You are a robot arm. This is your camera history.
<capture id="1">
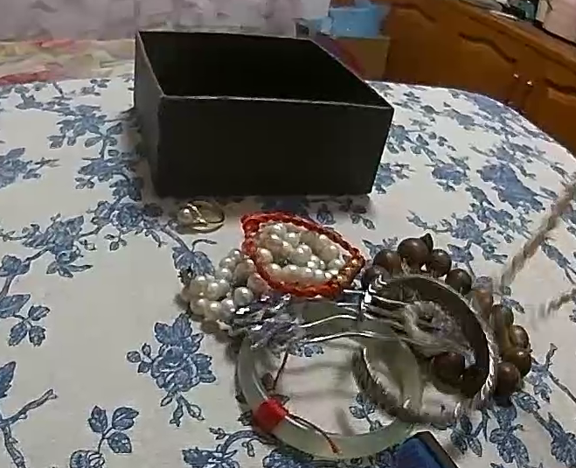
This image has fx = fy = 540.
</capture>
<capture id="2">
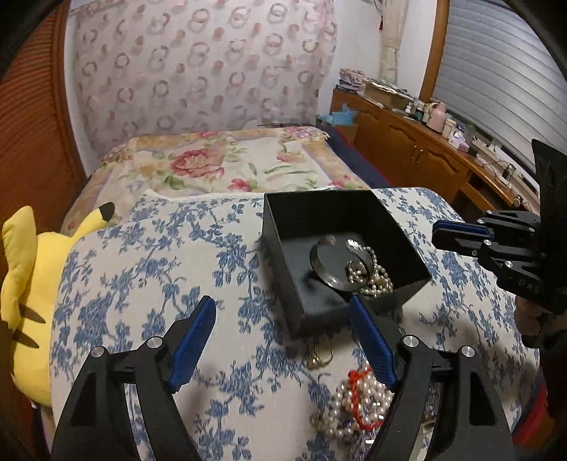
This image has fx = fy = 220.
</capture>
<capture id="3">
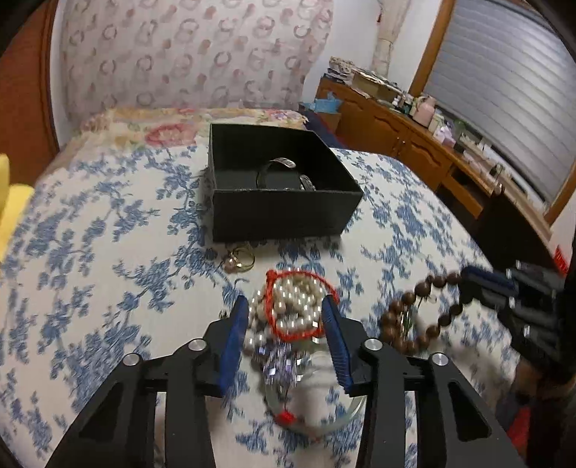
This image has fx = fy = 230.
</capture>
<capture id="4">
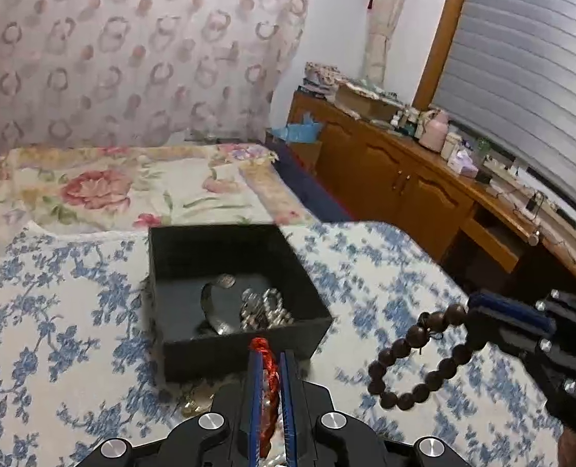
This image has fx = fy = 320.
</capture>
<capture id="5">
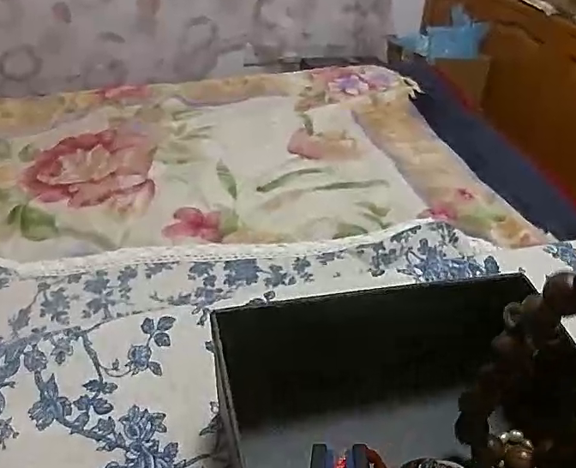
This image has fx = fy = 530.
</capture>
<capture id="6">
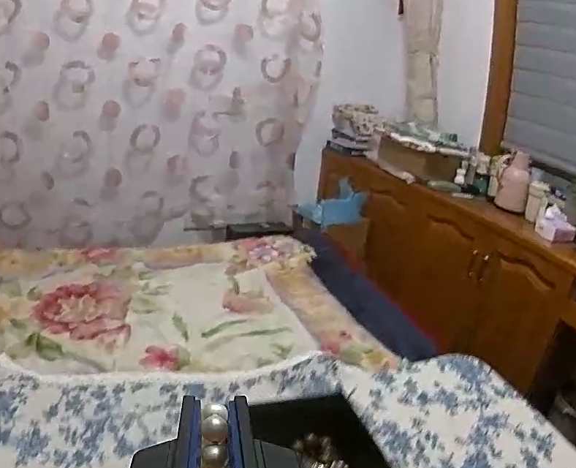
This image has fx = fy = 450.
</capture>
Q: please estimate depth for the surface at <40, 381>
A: I'd say 73.6 cm.
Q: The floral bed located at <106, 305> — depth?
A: Depth: 110.1 cm.
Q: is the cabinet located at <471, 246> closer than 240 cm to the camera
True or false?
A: true
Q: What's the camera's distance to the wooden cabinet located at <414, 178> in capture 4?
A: Approximately 146.4 cm.
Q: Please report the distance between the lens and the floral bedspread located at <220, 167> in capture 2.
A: Roughly 87.9 cm.
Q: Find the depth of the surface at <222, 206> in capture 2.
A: The camera is 27.7 cm from the surface at <222, 206> in capture 2.
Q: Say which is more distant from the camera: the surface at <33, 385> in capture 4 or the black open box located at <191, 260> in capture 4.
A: The black open box located at <191, 260> in capture 4.
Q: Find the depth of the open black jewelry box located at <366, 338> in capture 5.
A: Looks like 19.6 cm.
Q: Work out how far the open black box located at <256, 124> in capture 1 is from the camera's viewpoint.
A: The camera is 26.7 cm from the open black box located at <256, 124> in capture 1.
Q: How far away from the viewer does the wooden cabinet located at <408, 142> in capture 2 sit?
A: The wooden cabinet located at <408, 142> in capture 2 sits about 124.1 cm away.
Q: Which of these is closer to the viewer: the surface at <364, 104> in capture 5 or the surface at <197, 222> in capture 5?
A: Looks like the surface at <197, 222> in capture 5.
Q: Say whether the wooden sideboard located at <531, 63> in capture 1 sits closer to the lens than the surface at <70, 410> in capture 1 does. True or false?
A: false
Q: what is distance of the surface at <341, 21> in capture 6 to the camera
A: Looks like 226.8 cm.
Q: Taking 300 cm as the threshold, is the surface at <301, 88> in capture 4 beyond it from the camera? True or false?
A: false
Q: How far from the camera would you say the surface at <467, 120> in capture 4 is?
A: Depth: 161.2 cm.
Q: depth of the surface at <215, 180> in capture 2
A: Roughly 80.0 cm from the viewpoint.
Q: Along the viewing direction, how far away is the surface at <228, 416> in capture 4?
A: Its depth is about 7.9 cm.
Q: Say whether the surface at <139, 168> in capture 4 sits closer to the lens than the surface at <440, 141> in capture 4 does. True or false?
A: true
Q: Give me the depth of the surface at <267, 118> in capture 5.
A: Roughly 111.3 cm from the viewpoint.
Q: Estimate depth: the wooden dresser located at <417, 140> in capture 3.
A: Looks like 120.8 cm.
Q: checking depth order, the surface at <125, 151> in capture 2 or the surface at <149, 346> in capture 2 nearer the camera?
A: The surface at <149, 346> in capture 2 is in front.
